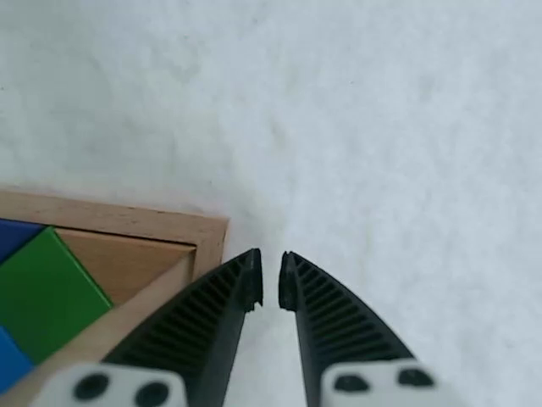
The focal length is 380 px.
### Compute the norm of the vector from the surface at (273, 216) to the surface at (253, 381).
6.5 centimeters or so.

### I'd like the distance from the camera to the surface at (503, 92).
That's 14.1 centimeters.

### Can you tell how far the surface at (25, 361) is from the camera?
14.1 centimeters.

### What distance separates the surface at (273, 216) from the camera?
14.4 centimeters from the camera.

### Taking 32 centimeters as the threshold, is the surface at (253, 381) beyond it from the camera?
No

